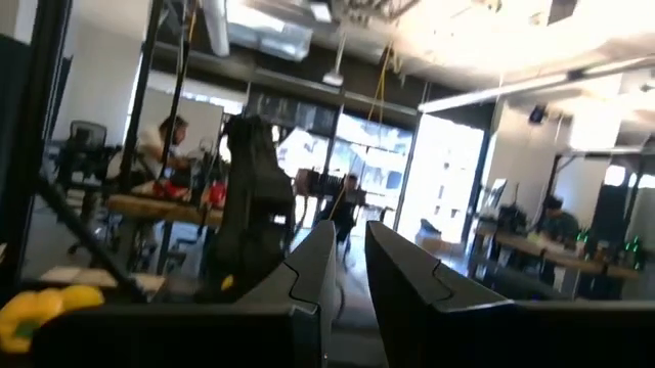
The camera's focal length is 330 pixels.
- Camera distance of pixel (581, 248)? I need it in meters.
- Roughly 2.94 metres
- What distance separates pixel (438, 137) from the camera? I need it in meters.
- Roughly 5.18 metres
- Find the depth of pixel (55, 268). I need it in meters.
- Roughly 0.73 metres
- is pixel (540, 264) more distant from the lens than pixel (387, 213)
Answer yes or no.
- No
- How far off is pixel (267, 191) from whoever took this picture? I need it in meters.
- Roughly 0.51 metres
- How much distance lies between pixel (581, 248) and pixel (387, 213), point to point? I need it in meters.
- Roughly 2.54 metres
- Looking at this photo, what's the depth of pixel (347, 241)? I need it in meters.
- Roughly 4.61 metres
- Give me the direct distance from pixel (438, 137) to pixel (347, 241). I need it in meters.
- Roughly 2.18 metres
